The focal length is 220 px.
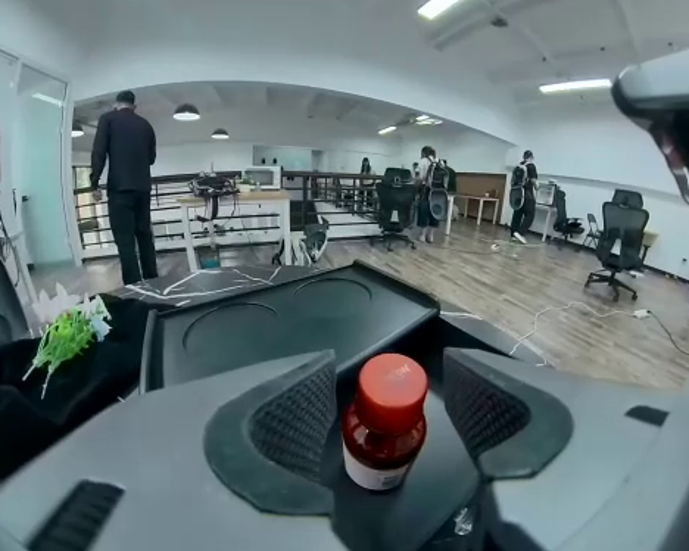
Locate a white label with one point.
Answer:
(374,467)

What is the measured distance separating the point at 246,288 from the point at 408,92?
3750 mm

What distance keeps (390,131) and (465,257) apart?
3727 millimetres

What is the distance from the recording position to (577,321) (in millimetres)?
1217

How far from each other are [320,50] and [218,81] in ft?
4.470

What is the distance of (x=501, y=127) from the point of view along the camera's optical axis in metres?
3.269

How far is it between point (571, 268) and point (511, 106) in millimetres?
3827

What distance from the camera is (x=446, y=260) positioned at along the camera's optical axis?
8.320ft

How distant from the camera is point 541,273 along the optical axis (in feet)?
6.842

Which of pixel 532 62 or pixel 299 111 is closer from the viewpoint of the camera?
pixel 532 62

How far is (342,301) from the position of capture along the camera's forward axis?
0.234 metres

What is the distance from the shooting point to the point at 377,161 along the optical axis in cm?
481.5

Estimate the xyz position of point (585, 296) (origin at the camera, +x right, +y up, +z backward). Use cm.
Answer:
(243.9, -32.0, -149.7)

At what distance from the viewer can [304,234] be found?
122.44 inches

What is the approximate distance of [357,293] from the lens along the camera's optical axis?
0.245 m

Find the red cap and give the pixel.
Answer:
(384,422)

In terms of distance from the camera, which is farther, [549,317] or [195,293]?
[549,317]

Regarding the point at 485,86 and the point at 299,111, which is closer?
the point at 485,86

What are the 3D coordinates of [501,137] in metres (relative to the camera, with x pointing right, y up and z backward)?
(3.232, 2.879, -3.367)
